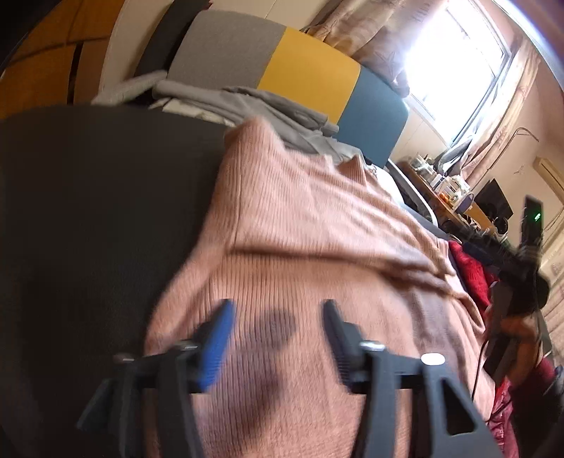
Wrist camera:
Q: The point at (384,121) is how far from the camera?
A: 845 mm
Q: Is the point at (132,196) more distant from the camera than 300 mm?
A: no
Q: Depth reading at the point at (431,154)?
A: 1241 mm
